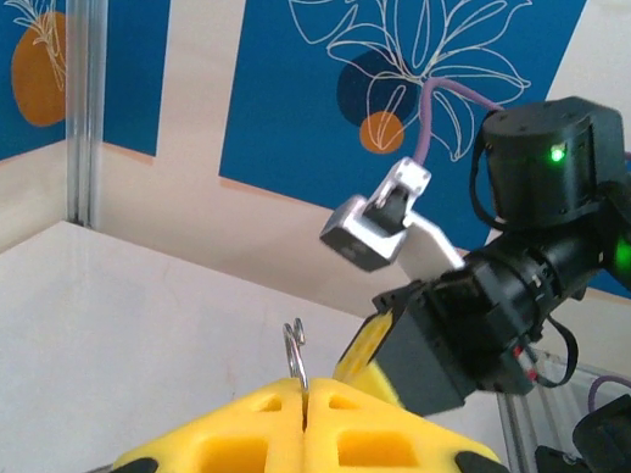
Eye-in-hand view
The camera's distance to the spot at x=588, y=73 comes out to 59.4 centimetres.
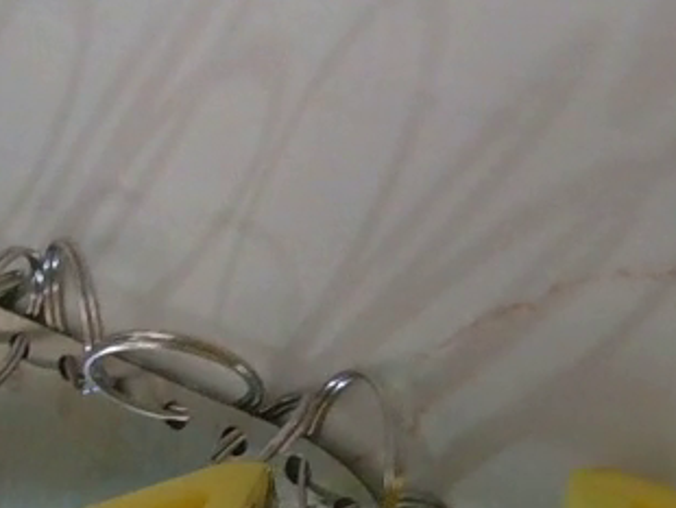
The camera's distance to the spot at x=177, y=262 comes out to 12.4 centimetres.
